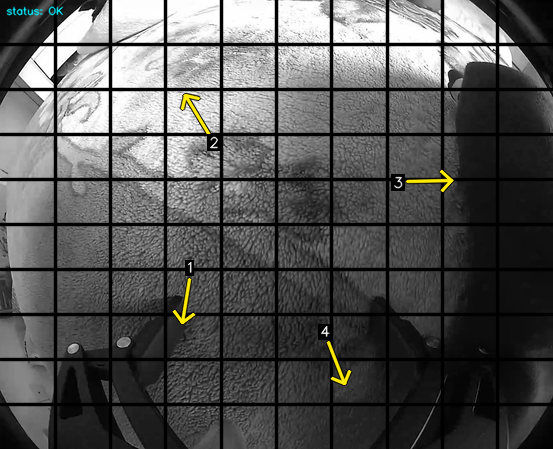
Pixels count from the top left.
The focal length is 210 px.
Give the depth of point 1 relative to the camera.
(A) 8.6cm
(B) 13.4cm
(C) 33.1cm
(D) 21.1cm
A
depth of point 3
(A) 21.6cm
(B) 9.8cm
B
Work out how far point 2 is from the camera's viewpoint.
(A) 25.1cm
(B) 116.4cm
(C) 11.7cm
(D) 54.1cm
C
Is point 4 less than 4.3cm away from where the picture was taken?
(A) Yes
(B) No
B
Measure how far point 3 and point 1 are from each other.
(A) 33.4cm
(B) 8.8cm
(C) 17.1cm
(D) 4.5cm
C
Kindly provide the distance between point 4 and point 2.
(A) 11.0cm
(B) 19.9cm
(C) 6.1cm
B
